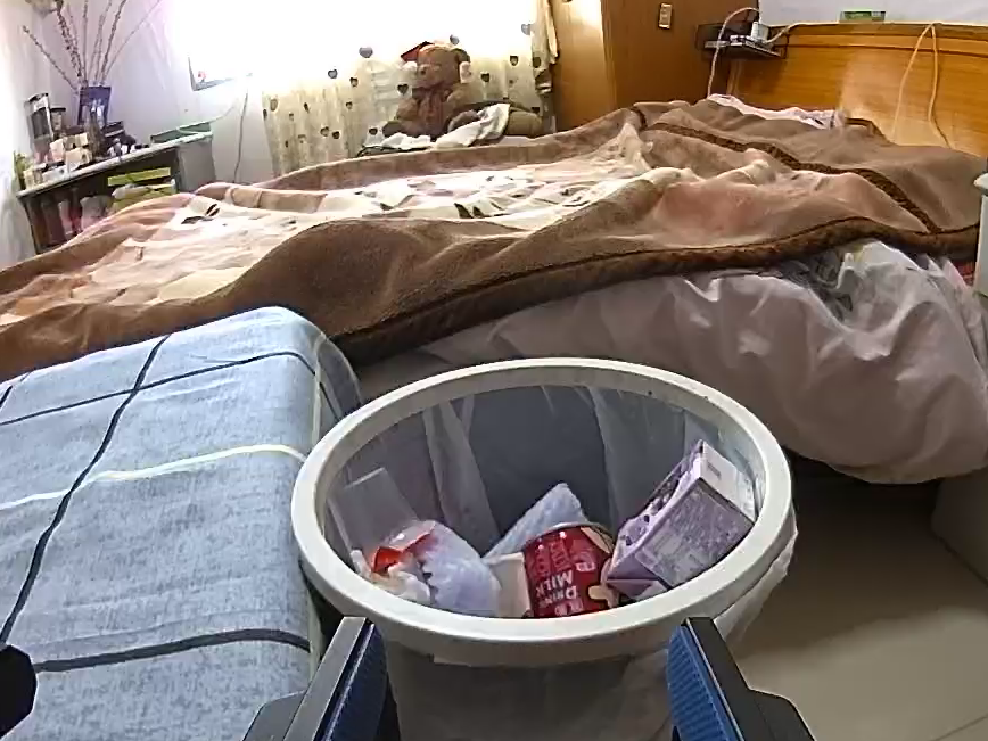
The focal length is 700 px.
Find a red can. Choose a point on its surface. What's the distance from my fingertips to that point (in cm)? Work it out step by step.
Where the fingertips would meet: at (526, 657), depth ~ 12.9 cm
Red can: at (567, 562), depth ~ 34.0 cm
Forward = object depth - fingertip depth = 34.0 - 12.9 = 21.1 cm
Right of the fingertips ~ 2.1 cm
Down from the fingertips ~ 1.2 cm
Straight-line distance = sqrt(forward**2 + right**2 + down**2) = sqrt(21.1**2 + 2.1**2 + 1.2**2) = 21.2 cm
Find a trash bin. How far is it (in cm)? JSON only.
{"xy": [535, 732], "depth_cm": 25.9}
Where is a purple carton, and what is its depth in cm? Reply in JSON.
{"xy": [699, 511], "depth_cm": 30.1}
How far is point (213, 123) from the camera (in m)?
2.449
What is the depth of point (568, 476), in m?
0.452
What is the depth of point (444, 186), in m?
1.550
